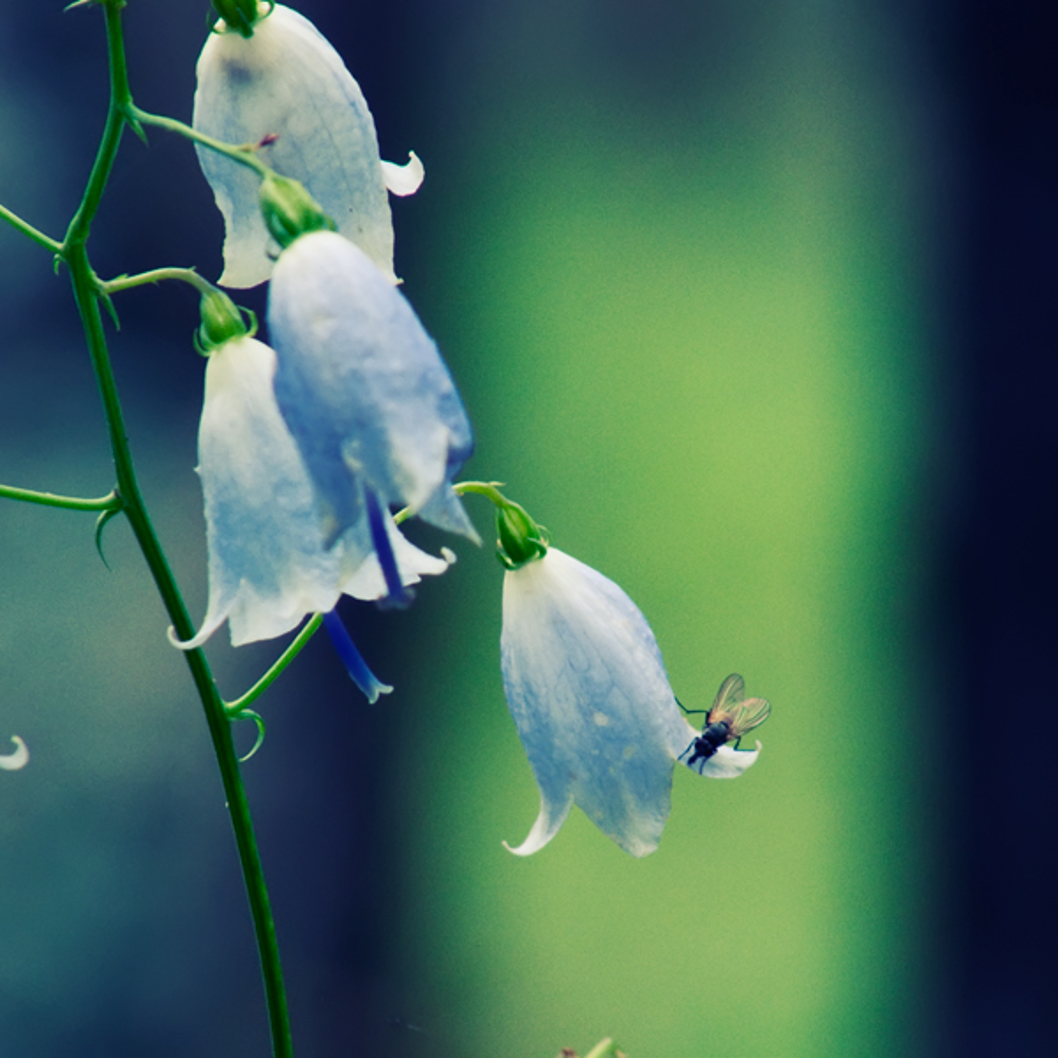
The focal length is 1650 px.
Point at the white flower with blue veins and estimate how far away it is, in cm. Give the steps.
Location: (277, 519)
Edges: (210, 353), (369, 699)
Apparent span = √((369 − 210)² + (699 − 353)²) = 381 px
Physical span ≈ 1.9 cm
Depth = focal length × physical span ÷ apparent span = 1650 × 1.9 ÷ 381 = 8.2 cm
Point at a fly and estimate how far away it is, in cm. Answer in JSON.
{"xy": [725, 722], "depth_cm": 10.3}
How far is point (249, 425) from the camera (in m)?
0.082
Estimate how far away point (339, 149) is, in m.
0.090
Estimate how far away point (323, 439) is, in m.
0.070
